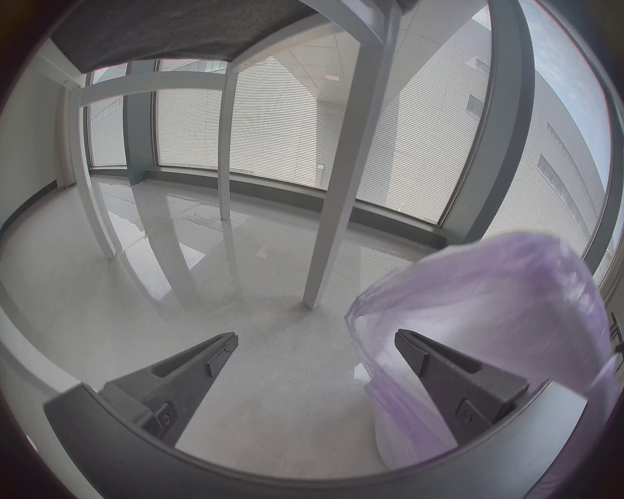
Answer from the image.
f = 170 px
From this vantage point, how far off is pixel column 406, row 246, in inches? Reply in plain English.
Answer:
Pixel column 406, row 246 is at a depth of 20.8 in.
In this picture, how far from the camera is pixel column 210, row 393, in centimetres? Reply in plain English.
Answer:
The camera is separated from pixel column 210, row 393 by 14.8 cm.
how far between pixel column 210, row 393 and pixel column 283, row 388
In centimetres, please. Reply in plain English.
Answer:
The distance from pixel column 210, row 393 to pixel column 283, row 388 is 9.2 cm.
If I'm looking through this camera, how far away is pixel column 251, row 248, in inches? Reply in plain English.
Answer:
Along the camera's viewing axis, pixel column 251, row 248 is 15.0 in out.
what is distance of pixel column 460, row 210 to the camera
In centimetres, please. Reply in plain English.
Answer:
The distance between the lens and pixel column 460, row 210 is 44.5 cm.
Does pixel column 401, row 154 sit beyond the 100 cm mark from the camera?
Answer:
No.
